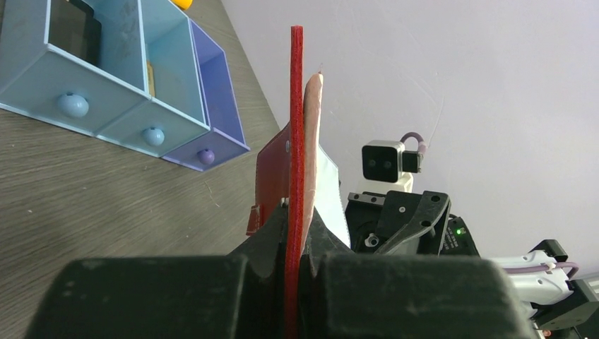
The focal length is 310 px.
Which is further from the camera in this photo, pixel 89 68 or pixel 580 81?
pixel 580 81

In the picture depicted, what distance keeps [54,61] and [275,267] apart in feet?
0.72

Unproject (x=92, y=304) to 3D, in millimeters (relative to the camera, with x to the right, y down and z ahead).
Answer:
(-21, 14, 31)

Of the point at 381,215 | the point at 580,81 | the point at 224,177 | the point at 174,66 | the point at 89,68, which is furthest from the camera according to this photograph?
the point at 580,81

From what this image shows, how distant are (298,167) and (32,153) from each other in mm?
243

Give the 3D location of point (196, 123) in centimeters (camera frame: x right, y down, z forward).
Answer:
(-10.2, -4.6, 30.1)

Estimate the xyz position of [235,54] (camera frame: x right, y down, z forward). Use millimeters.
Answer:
(-145, -264, 690)

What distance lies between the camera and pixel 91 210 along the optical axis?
0.820 feet

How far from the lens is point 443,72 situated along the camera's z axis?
66.7 centimetres

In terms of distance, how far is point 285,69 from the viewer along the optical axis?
74.5cm

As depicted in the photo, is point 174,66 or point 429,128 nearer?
point 174,66

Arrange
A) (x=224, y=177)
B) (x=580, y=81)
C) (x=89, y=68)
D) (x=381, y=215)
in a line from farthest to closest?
(x=580, y=81) → (x=224, y=177) → (x=381, y=215) → (x=89, y=68)

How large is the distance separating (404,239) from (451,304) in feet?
0.71

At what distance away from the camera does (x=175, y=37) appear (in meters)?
0.37

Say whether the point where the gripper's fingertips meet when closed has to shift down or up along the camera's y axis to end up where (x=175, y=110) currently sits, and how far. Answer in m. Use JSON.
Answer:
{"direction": "up", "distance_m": 0.072}

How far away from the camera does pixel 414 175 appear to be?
0.73 metres

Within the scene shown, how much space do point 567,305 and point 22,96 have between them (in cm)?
60.4

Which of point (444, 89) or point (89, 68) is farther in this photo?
point (444, 89)

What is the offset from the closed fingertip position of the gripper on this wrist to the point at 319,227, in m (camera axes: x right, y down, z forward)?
(0.010, 0.001, -0.044)

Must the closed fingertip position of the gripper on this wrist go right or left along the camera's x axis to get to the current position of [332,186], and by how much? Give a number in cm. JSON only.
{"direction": "right", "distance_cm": 2.1}

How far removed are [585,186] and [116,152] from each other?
0.88m

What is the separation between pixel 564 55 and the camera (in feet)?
2.02

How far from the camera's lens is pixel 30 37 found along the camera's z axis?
0.668 ft

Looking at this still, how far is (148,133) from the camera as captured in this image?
289 mm

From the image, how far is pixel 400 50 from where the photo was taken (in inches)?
26.68

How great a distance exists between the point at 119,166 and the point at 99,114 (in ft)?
0.19

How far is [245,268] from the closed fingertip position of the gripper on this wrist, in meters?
0.11
